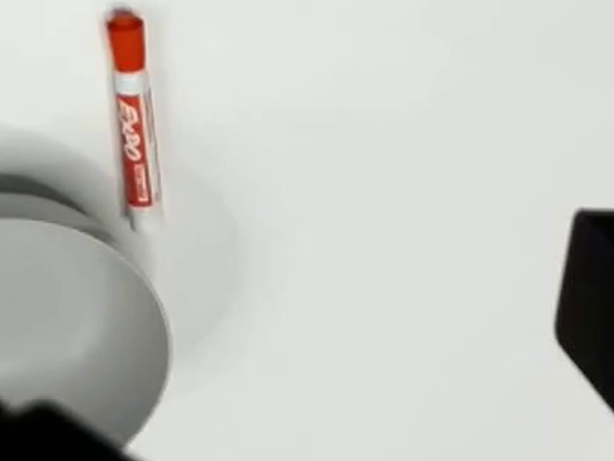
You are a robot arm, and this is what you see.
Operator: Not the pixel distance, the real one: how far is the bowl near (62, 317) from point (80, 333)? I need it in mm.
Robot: 13 millimeters.
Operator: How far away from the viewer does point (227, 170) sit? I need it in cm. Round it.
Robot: 59 centimeters.
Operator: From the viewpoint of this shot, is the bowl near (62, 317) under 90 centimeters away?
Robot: Yep.
